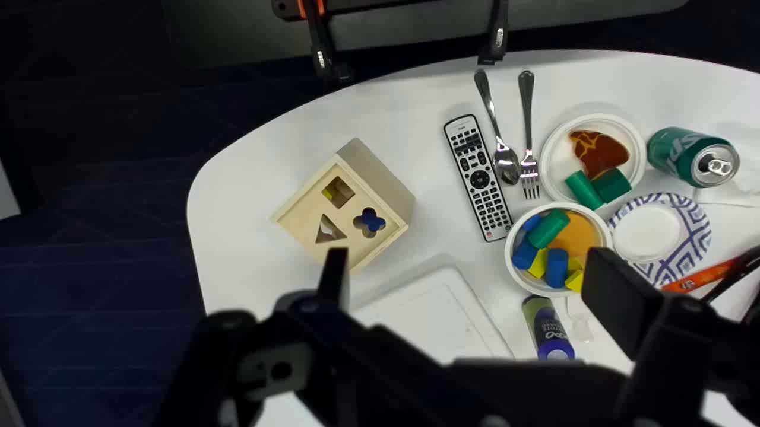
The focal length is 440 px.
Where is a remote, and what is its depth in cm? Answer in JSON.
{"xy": [478, 177], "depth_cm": 67.3}
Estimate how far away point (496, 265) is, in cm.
73.9
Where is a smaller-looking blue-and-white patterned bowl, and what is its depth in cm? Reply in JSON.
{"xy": [694, 228], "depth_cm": 67.6}
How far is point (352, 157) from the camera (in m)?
0.61
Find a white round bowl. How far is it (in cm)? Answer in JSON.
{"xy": [509, 251], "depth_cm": 69.4}
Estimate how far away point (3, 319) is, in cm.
191.6
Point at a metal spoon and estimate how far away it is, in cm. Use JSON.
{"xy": [505, 165], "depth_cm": 68.3}
